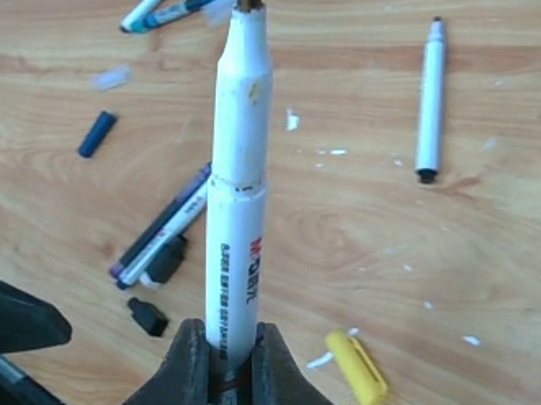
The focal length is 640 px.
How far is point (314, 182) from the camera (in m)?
0.352
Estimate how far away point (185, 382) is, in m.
0.104
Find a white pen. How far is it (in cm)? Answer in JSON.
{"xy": [430, 121], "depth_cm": 30.3}
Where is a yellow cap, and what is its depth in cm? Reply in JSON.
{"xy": [368, 386], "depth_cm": 29.5}
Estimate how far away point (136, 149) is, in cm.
46.7
